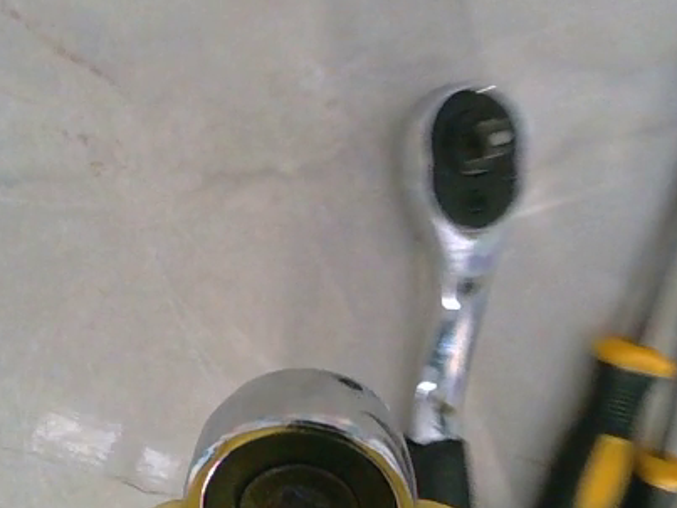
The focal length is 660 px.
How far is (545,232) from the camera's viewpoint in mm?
163

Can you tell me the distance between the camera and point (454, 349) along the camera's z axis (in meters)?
0.165

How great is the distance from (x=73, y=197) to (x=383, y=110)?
0.243 feet

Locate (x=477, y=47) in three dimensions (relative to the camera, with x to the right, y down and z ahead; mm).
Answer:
(31, -46, 154)

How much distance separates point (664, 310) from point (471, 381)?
5.2 centimetres

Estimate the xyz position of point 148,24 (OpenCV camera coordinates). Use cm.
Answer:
(-4.2, -5.0, 14.5)

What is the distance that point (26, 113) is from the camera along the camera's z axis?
145 mm

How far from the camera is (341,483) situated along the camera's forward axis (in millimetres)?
77

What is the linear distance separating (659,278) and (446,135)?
0.236ft

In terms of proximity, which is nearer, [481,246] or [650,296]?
[481,246]

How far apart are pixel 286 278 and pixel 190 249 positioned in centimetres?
2.4

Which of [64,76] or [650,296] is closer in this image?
[64,76]

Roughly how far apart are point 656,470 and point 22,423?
0.158 m

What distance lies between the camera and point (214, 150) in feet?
0.495

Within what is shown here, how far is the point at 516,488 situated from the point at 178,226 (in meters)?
0.111

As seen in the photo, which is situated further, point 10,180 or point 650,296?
point 650,296

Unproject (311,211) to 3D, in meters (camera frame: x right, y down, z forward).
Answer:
(-0.006, -0.010, 0.156)

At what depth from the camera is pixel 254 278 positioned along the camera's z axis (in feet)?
0.515

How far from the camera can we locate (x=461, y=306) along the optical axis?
16.3 centimetres

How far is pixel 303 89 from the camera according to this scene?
15.1cm

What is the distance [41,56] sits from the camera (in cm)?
14.3
